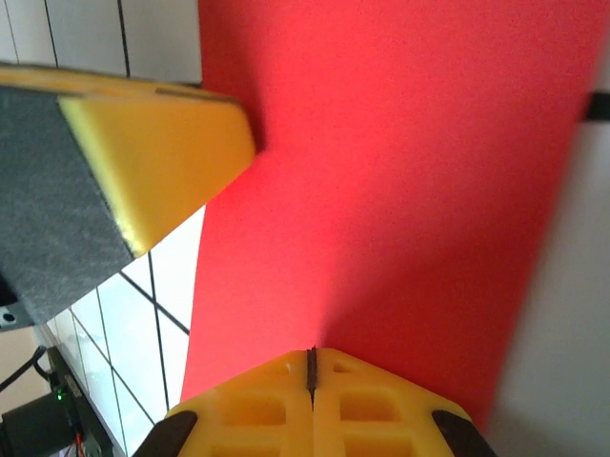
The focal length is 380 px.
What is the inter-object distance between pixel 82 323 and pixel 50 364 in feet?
0.75

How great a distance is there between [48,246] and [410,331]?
8.2cm

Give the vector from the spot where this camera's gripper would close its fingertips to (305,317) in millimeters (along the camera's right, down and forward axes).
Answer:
(-2, -11, 11)

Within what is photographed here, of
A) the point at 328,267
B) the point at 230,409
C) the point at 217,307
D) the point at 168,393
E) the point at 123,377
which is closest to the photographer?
the point at 230,409

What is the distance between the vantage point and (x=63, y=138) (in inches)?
2.79

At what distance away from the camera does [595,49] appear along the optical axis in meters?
0.05

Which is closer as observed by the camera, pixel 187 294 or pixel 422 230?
pixel 422 230

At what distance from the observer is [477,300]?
68 millimetres

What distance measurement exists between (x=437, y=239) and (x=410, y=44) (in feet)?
0.12

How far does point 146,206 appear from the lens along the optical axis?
81 mm

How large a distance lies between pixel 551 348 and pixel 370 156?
1.85 inches

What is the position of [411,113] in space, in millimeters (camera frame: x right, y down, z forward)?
(20, -22, 69)

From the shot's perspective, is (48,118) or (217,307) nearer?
(48,118)

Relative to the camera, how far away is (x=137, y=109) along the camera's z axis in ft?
0.25

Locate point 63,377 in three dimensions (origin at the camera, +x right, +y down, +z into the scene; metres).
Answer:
(-0.287, 0.173, 0.444)

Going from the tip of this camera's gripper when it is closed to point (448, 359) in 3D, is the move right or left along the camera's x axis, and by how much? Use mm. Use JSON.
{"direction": "right", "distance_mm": 27}

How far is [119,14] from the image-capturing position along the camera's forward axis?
0.14m

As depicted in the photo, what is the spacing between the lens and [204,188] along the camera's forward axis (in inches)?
3.63

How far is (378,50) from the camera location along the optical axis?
70 millimetres

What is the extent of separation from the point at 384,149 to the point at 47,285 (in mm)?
84

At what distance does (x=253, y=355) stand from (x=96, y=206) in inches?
2.92

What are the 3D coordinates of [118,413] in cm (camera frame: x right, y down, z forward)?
(-15.4, 15.0, 30.8)

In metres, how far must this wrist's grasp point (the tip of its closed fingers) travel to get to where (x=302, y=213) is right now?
0.04

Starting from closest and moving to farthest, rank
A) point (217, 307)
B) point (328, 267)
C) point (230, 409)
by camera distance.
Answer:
1. point (230, 409)
2. point (328, 267)
3. point (217, 307)

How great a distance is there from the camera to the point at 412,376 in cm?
8.3

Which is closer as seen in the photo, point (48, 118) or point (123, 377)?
point (48, 118)

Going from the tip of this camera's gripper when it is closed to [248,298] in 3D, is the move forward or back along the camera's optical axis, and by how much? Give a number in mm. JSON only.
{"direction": "forward", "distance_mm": 30}
